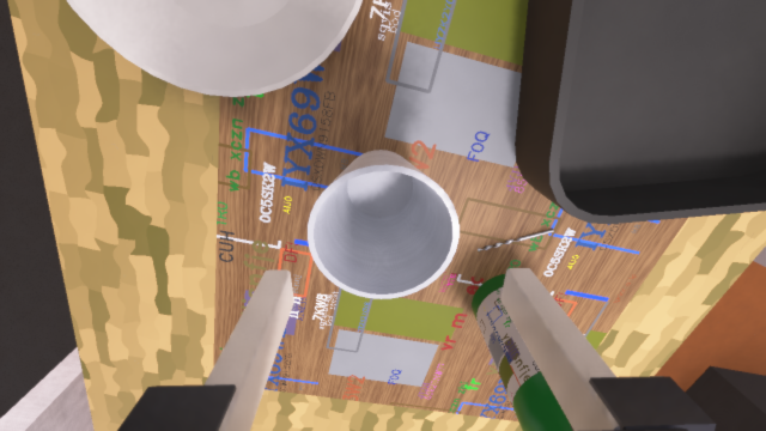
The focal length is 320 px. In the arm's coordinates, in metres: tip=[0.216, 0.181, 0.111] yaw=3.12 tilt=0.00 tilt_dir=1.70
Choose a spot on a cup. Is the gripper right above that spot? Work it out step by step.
Cup: pixel (383, 228)
Going straight down, the gripper lands at: (386, 186)
Offset right in the picture ≈ -0.002 m
Offset up in the picture ≈ -0.026 m
Picture right, in the arm's axes = (cos(yaw), sin(yaw)) = (cos(3.12), sin(3.12)) = (-1.000, 0.022)
Picture up, in the arm's axes = (-sin(yaw), cos(yaw)) = (-0.022, -1.000)
Move = offset right × picture right + offset up × picture up = -0.002 × (-1.000, 0.022) + (-0.026) × (-0.022, -1.000) = (0.003, 0.026) m
New position = tip + move = (0.216, 0.181) + (0.003, 0.026) = (0.219, 0.207) m
Distance to move = √(0.003² + 0.026²) = 0.026 m
Lined up (within 0.02 m)? 0.026 ≥ 0.02, so no
